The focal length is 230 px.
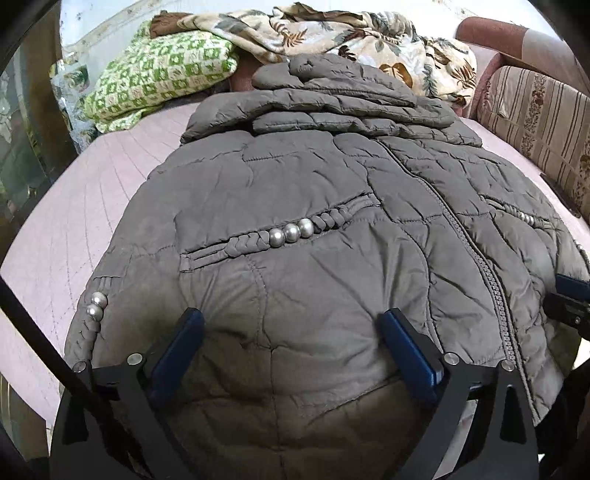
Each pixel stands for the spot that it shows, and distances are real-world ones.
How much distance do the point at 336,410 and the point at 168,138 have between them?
47.1 centimetres

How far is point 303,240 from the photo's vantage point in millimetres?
132

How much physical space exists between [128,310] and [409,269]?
0.153 m

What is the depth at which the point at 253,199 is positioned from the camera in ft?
0.496

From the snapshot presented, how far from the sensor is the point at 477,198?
155mm

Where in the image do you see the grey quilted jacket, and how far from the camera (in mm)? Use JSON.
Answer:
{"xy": [313, 258], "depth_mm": 122}

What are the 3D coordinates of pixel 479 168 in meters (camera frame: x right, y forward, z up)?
(0.236, 0.204, 0.099)

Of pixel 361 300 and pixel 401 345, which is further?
pixel 361 300

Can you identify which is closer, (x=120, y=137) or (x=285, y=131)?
(x=285, y=131)

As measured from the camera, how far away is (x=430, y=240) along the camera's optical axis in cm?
12.1

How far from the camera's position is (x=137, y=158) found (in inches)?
12.11

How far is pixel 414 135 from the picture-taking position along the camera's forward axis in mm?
255

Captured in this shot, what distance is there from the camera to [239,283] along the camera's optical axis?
0.373ft

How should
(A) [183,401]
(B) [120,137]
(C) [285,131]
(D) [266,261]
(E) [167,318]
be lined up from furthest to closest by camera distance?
1. (B) [120,137]
2. (C) [285,131]
3. (D) [266,261]
4. (E) [167,318]
5. (A) [183,401]

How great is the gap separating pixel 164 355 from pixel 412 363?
0.303 ft

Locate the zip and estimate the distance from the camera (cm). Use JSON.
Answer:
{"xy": [475, 258], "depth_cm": 11.0}

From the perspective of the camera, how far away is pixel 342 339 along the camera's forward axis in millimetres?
92

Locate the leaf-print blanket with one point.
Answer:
(332, 40)

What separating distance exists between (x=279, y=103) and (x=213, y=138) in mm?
88

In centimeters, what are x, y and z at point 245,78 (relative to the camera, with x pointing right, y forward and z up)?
(-13.8, 50.1, 47.1)

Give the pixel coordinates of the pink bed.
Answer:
[66, 229]
